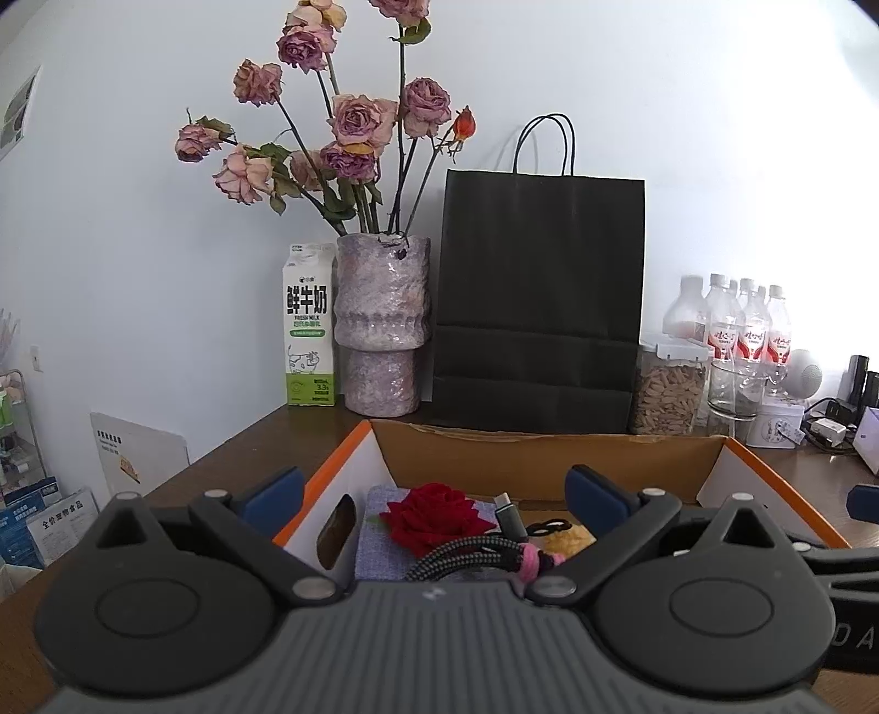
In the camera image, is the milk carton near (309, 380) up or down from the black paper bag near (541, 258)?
Down.
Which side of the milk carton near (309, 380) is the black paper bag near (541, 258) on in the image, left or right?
Right.
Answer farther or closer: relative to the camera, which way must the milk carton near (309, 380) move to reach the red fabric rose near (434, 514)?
Closer.
